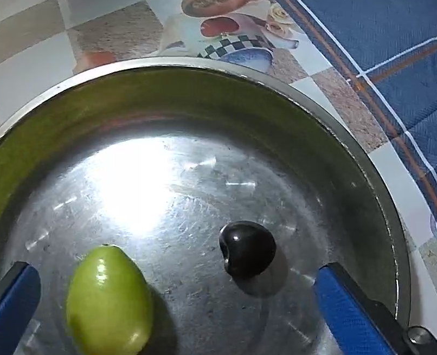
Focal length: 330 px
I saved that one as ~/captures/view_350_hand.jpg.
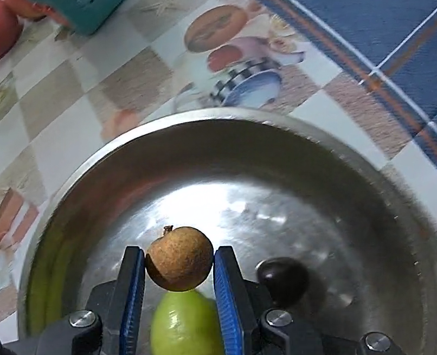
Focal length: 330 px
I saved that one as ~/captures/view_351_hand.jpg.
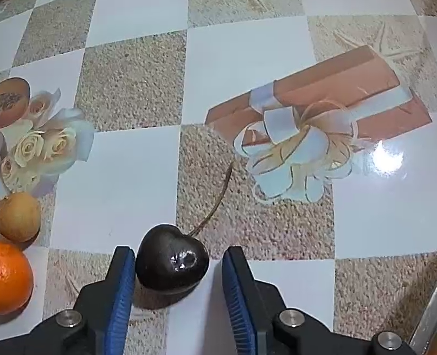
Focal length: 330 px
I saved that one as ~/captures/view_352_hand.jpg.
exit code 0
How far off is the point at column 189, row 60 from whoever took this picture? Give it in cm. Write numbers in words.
Seventeen centimetres
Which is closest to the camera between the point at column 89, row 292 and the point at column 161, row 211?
The point at column 89, row 292
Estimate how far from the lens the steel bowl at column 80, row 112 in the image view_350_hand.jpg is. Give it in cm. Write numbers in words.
Seventeen centimetres
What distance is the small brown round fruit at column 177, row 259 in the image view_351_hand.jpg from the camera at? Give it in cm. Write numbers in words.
Twelve centimetres
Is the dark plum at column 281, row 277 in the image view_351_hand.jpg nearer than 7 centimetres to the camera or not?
No
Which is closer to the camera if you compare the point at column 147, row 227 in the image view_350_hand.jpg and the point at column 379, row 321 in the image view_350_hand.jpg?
The point at column 379, row 321 in the image view_350_hand.jpg
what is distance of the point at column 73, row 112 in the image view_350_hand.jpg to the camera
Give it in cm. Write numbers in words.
Seventeen centimetres
